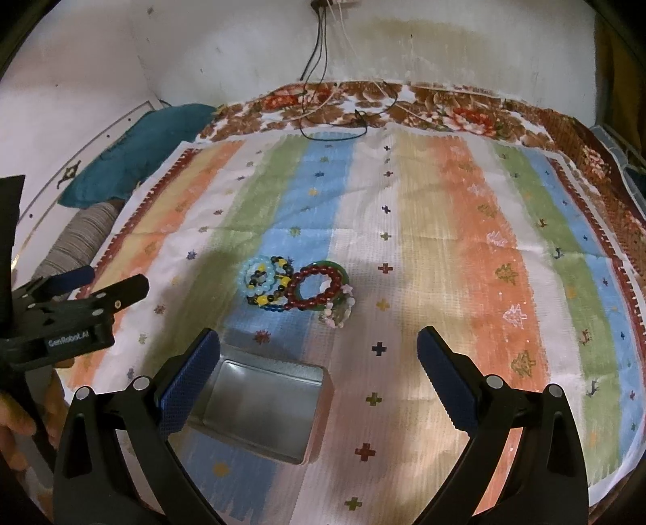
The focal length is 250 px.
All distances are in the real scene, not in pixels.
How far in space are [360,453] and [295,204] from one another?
0.398 metres

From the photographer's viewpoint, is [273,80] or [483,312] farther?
[273,80]

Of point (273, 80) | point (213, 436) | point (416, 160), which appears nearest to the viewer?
point (213, 436)

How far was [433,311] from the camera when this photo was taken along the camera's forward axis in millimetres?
278

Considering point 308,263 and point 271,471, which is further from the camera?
point 308,263

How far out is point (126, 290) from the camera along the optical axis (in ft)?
0.412

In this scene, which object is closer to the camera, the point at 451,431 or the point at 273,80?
the point at 451,431

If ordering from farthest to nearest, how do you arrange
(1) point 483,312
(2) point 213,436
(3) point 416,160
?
(3) point 416,160 > (1) point 483,312 > (2) point 213,436

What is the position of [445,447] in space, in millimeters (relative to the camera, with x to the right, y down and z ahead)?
(123, 184, 176)

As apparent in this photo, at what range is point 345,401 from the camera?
0.231 m

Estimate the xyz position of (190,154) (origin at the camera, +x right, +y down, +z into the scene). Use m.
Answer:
(-0.457, -0.381, 0.715)

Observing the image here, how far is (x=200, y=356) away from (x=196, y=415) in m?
0.223

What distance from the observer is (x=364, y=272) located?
32.8cm

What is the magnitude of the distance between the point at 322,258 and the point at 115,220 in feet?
2.082

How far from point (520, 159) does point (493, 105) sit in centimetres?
32.7

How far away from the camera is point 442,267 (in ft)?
1.026

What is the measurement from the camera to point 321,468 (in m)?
0.183

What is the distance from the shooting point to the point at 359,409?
0.728ft

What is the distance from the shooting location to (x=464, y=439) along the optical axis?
17.7cm

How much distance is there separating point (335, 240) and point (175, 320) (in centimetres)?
27.1

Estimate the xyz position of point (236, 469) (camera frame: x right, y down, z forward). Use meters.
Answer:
(-0.091, 0.217, 0.184)

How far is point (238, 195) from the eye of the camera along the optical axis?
0.492m

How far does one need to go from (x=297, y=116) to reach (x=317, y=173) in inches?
14.74
